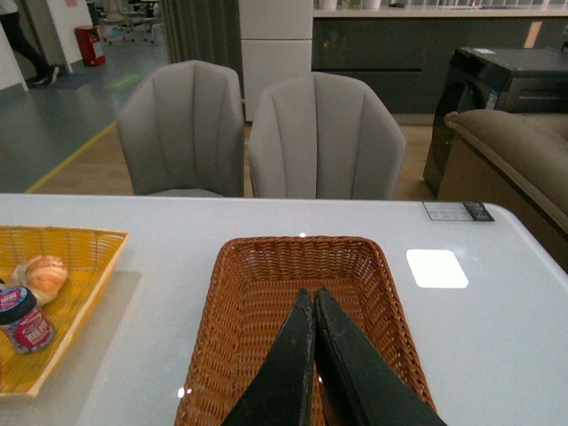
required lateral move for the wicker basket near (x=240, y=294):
Left.
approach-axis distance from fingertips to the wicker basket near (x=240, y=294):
33 cm.
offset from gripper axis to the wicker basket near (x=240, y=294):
7 cm to the left / 30 cm down.
